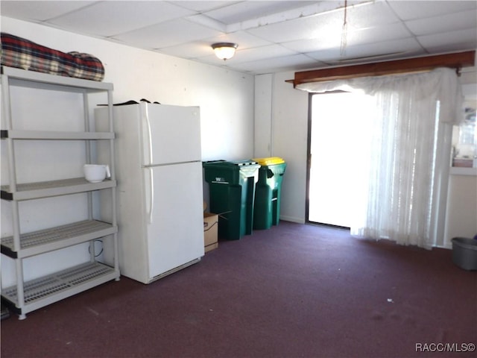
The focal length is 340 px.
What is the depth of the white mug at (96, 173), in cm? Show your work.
Edges: (83, 173), (110, 173)
True size ≈ 23.7 cm
Size in pixels = 110 - 83 = 27 px
Depth = focal length * true size / size in pixels = 340 * 23.7 / 27 = 298.4 cm
